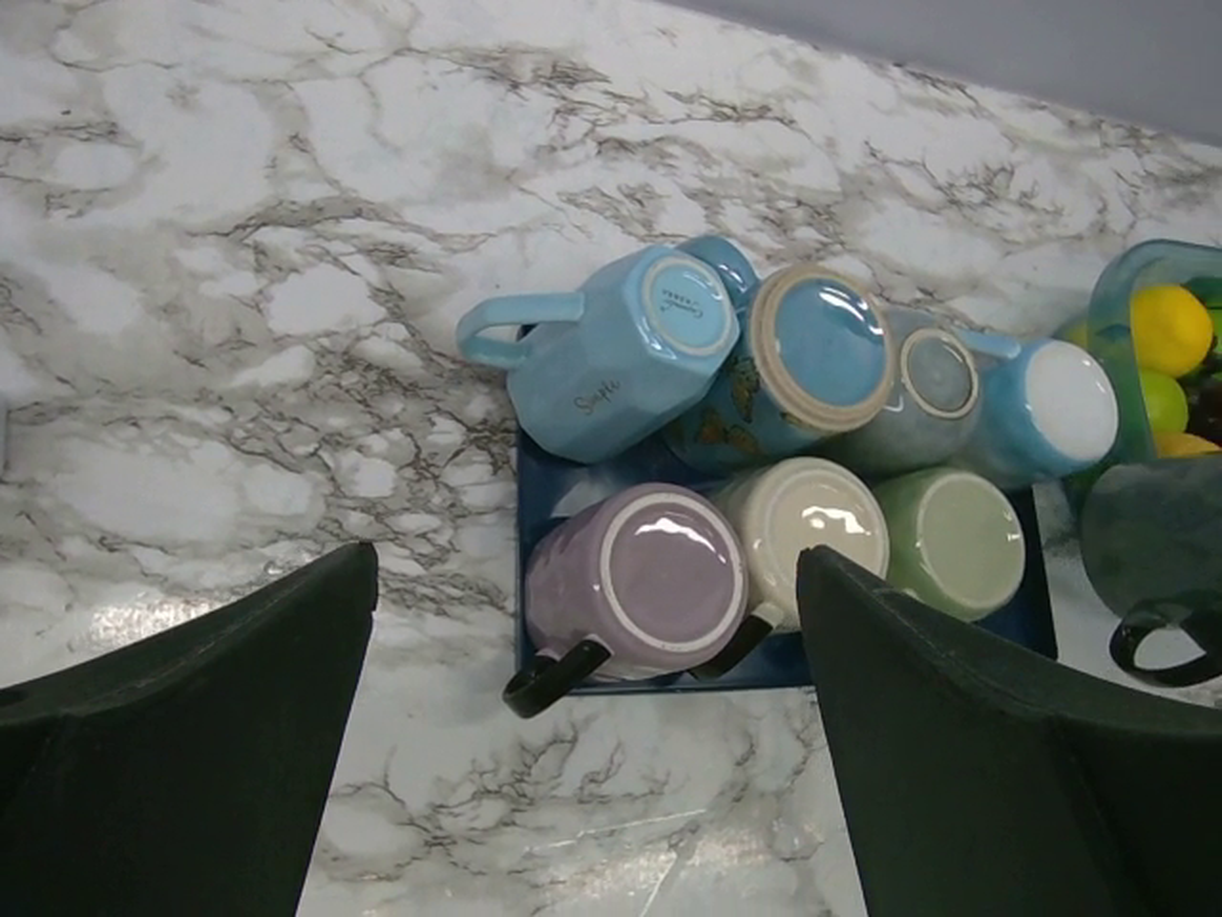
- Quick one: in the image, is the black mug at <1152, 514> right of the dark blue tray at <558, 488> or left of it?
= right
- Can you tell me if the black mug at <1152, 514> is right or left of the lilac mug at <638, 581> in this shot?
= right
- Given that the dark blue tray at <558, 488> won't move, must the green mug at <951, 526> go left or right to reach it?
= left
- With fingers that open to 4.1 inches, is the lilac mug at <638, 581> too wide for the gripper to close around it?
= nope
